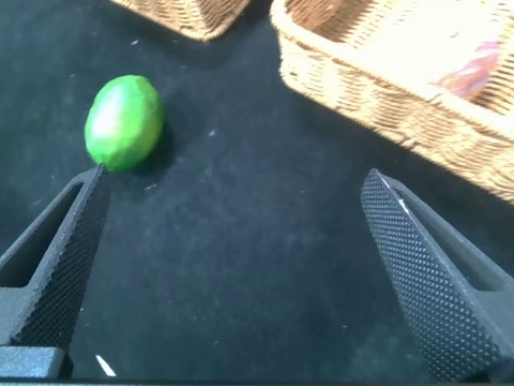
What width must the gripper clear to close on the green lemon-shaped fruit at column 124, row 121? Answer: approx. 6.3 cm
